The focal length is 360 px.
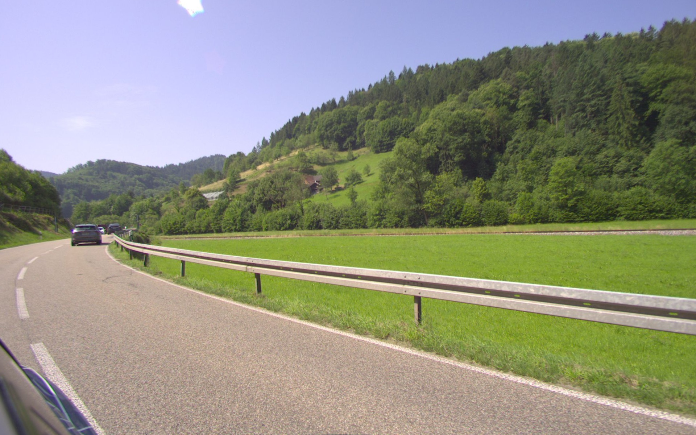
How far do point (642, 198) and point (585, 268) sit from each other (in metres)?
65.2

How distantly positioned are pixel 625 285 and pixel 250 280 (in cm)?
2174

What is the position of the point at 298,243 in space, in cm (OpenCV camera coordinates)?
(-681, 412, 5539)

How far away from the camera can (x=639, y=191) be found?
70532 mm

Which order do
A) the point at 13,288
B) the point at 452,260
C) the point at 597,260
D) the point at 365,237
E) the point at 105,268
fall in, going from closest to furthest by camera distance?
the point at 13,288
the point at 105,268
the point at 597,260
the point at 452,260
the point at 365,237

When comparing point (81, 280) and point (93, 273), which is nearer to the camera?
point (81, 280)

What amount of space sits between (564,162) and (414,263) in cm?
6497

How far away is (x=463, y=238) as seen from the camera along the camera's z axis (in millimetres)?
45441

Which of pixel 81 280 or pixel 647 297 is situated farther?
pixel 647 297

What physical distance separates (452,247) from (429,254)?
4.98 metres

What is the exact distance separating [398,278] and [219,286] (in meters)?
11.4

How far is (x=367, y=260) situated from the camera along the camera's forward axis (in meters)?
33.1

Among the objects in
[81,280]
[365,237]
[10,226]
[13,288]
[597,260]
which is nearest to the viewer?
[13,288]

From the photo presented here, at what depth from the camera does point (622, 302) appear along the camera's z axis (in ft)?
49.9

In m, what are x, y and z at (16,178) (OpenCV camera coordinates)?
(-53.20, -5.99, 58.98)

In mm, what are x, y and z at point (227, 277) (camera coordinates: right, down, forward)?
(-8661, 4491, 27098)

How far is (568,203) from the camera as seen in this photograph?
75884 millimetres

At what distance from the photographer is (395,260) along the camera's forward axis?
31260 millimetres

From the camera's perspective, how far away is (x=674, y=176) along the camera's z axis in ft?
216

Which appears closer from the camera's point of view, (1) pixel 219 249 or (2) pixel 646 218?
(1) pixel 219 249

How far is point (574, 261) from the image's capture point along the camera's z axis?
81.1 feet

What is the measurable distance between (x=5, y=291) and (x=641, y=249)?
36691 millimetres

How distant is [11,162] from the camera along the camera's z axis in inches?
2630
